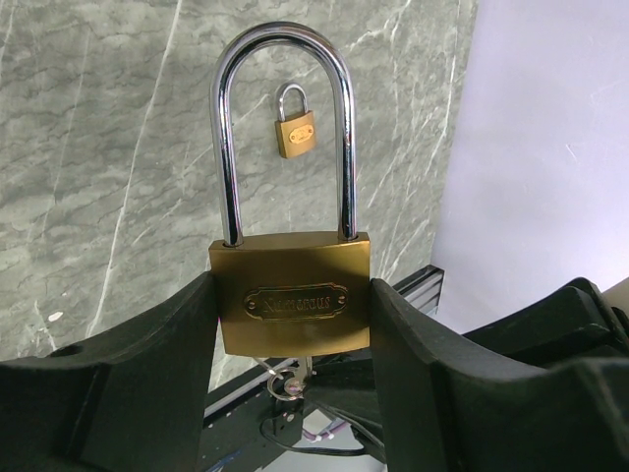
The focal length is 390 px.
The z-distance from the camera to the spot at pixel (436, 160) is 53.9 cm.
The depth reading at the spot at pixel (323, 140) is 36.4 cm.
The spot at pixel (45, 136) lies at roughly 20.8 cm from the camera.
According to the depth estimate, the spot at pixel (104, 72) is 21.9 cm from the camera.
